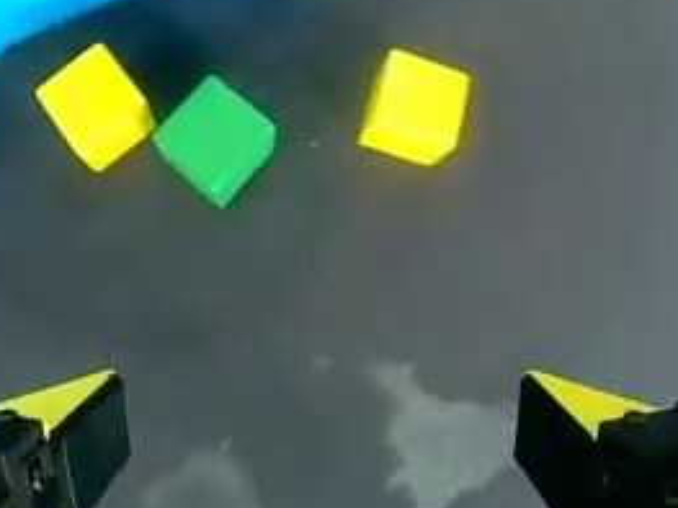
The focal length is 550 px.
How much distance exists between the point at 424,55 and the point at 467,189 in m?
0.058

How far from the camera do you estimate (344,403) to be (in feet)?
0.636

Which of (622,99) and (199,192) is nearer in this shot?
(199,192)

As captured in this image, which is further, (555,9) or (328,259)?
(555,9)

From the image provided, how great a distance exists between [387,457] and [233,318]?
0.252 ft

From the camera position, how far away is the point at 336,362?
19.5 centimetres

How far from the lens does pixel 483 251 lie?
20.6 cm

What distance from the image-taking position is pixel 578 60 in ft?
0.725

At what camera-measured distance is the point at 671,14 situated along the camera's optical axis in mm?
233

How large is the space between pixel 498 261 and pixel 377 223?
0.050 meters

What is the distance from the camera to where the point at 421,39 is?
21.2cm

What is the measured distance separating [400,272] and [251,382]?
6.8 centimetres

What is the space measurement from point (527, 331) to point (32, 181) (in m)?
0.202

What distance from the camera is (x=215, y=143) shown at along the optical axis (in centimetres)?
17.0

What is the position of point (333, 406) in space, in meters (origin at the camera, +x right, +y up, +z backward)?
(-0.002, -0.055, -0.193)

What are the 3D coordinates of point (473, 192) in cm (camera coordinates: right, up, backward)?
(5.2, 2.4, -20.8)

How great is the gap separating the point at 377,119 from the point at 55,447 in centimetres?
14.4

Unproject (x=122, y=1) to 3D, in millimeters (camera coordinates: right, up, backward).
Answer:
(-91, 103, -197)

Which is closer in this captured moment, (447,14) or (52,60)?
(52,60)

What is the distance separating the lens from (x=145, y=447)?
18.3 cm

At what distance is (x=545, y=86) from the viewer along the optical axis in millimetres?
217
